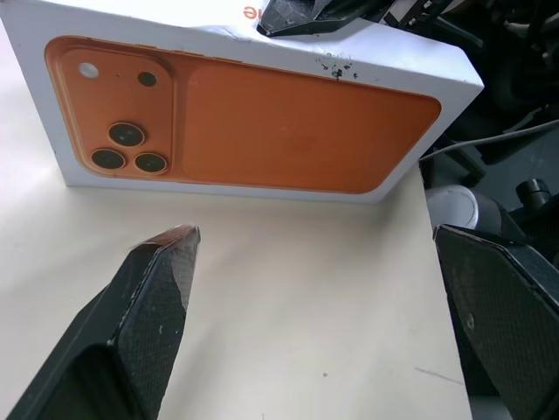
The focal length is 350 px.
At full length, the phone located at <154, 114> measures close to 15.9 centimeters.
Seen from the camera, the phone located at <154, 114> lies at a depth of 13.8 centimeters.
